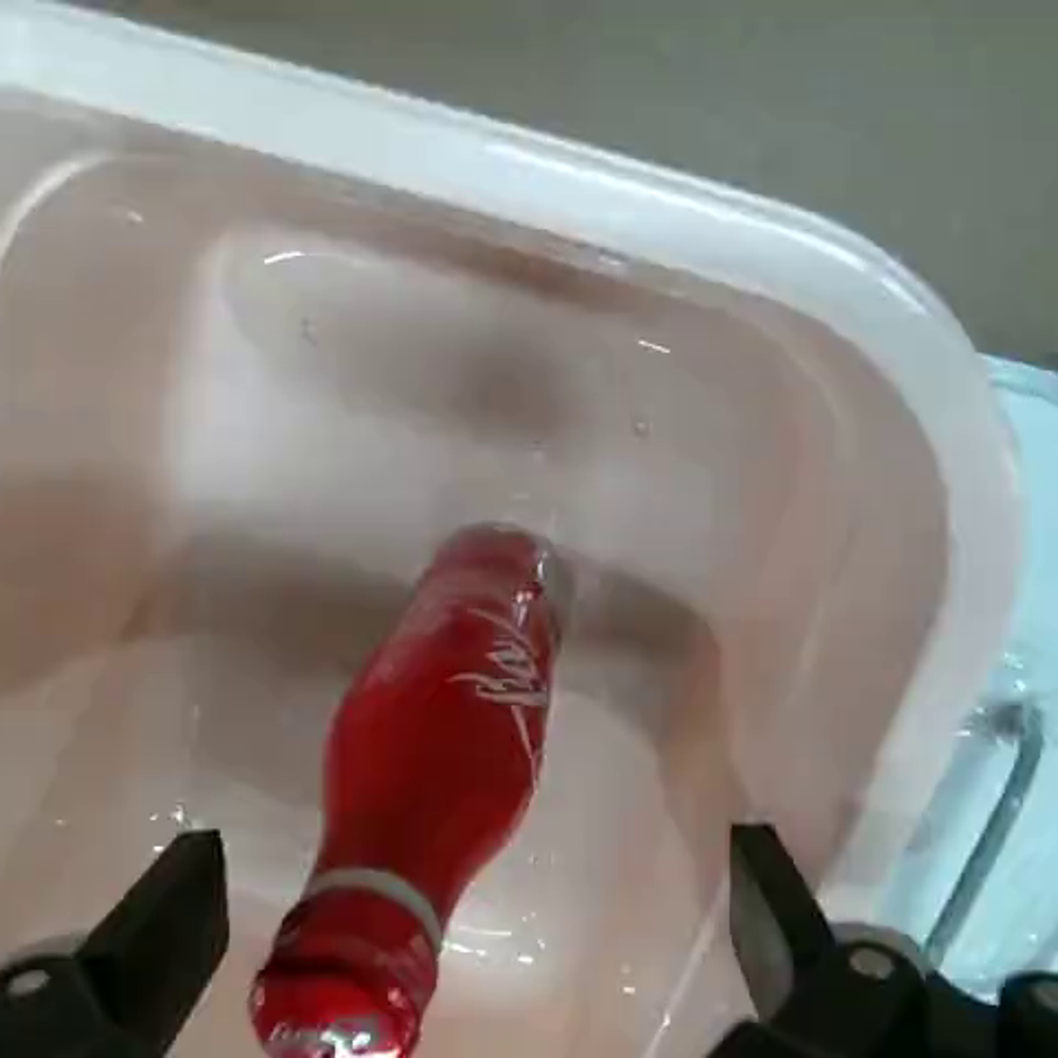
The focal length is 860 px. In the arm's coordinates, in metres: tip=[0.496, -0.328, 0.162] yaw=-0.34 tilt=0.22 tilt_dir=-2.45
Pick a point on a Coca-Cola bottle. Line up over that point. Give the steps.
Coca-Cola bottle: at (435, 728)
Going straight down, the gripper lands at: (523, 687)
Error right in the image ~ -0.017 m
Error up in the image ~ 0.001 m
Image right, in the arm's axes = (cos(yaw), sin(yaw)) = (cos(-0.34), sin(-0.34)) = (0.943, -0.333)
Image up, in the arm's axes = (-sin(yaw), cos(yaw)) = (0.333, 0.943)
Move = error right * image right + error up * image up = -0.017 * (0.943, -0.333) + 0.001 * (0.333, 0.943) = (-0.016, 0.007) m
New position = tip + move = (0.496, -0.328) + (-0.016, 0.007) = (0.480, -0.321) m
Distance to move = sqrt((-0.016)**2 + 0.007**2) = 0.017 m
Lined up before the move (within 0.02 m)? 0.017 < 0.02, so yes
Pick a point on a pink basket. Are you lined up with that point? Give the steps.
Pink basket: at (486, 146)
Going straight down, the gripper lands at: (523, 687)
Error right in the image ~ 0.000 m
Error up in the image ~ 0.116 m
Image right, in the arm's axes = (cos(yaw), sin(yaw)) = (cos(-0.34), sin(-0.34)) = (0.943, -0.333)
Image up, in the arm's axes = (-sin(yaw), cos(yaw)) = (0.333, 0.943)
Move = error right * image right + error up * image up = 0.000 * (0.943, -0.333) + 0.116 * (0.333, 0.943) = (0.039, 0.109) m
New position = tip + move = (0.496, -0.328) + (0.039, 0.109) = (0.535, -0.219) m
Distance to move = sqrt(0.039**2 + 0.109**2) = 0.116 m
Lined up (within 0.02 m)? 0.116 >= 0.02, so no
